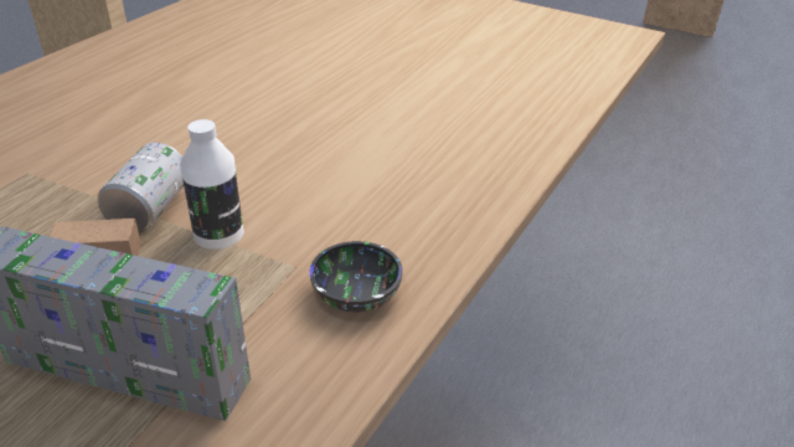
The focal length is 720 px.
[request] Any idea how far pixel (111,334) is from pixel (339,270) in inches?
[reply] 11.2
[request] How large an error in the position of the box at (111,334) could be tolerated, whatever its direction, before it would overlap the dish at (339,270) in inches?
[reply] 4.6
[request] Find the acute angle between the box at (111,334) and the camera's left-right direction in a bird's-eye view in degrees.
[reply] 16
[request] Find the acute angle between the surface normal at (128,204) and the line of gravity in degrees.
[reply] 90
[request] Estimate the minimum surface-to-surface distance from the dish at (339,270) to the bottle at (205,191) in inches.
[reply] 4.8
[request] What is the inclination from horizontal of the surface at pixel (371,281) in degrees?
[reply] 0
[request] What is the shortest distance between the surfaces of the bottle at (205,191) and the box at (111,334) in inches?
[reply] 6.9
